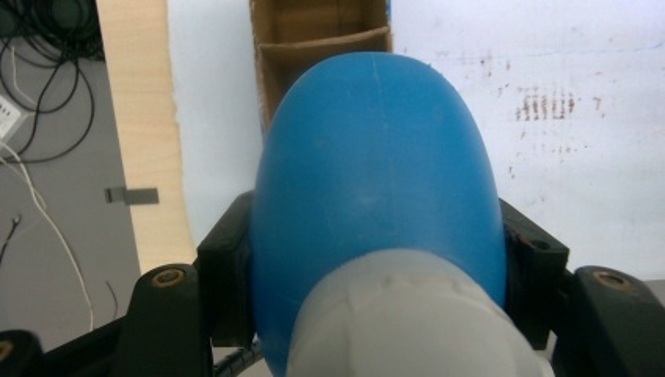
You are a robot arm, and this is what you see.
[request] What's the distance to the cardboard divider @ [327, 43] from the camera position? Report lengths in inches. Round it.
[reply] approx. 10 in
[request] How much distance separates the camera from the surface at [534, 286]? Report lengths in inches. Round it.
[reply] approx. 3 in
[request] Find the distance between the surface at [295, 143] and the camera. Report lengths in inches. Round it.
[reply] approx. 3 in
